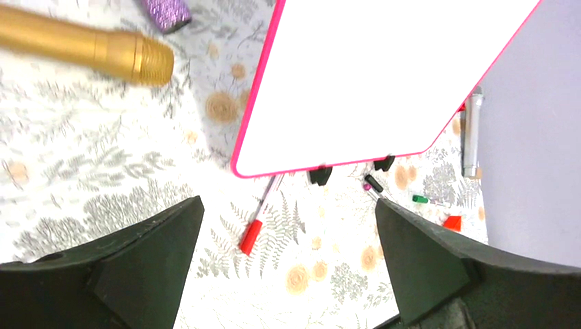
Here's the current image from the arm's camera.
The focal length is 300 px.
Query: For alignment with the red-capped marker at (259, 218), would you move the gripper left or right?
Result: Left.
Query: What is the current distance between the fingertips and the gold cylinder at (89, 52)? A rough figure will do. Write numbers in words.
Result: Twenty-two centimetres.
